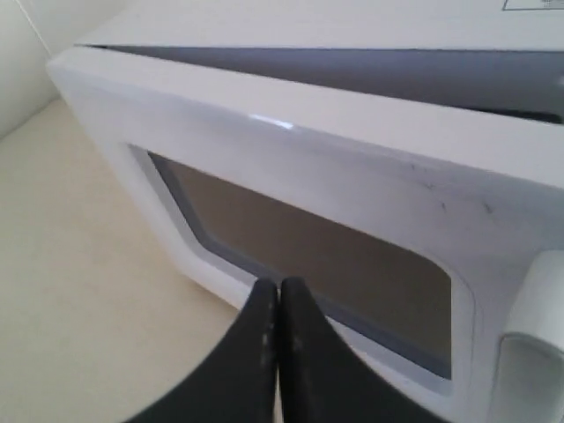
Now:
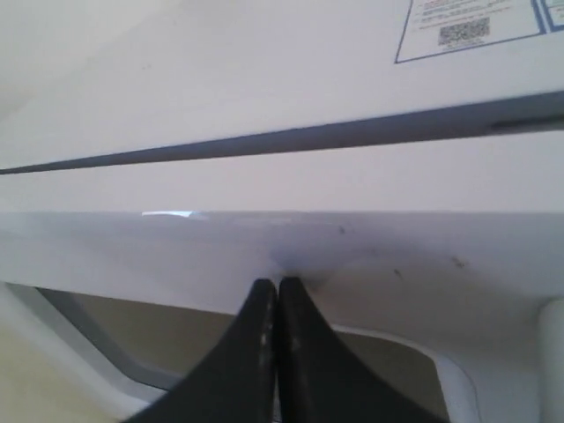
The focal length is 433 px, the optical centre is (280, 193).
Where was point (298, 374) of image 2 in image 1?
on the gripper
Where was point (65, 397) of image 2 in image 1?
[144, 255]
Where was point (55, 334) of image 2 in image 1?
[165, 196]
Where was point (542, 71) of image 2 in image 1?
out of view
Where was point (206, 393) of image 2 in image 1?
on the gripper
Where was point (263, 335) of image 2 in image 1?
on the gripper
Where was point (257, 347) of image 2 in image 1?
on the gripper
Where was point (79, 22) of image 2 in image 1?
out of view
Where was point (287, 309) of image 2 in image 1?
on the gripper
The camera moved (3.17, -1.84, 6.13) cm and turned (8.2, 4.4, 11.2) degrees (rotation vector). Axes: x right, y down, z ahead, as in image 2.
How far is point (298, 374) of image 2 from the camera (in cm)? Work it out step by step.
Same point in image 1: it moves with the camera, so can't triangulate
Depth ≈ 7.3 cm
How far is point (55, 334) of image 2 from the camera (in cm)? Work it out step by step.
Same point in image 1: (165, 196)
Lens distortion: small
With the camera's turn undone = (165, 196) rotated by (-8.2, -4.4, -11.2) degrees = (136, 286)
Disparity in x = 136 − 55 = 81 px
Pixels from centre = 136 − 280 = -144 px
Depth = (focal length × move right − pixels from centre × move ahead) ÷ disparity = (433 × 3.17 − (-144) × 6.13) ÷ 81 = (1372.61 − (-882.72)) ÷ 81 = 2255.33 ÷ 81 = 27.8 cm
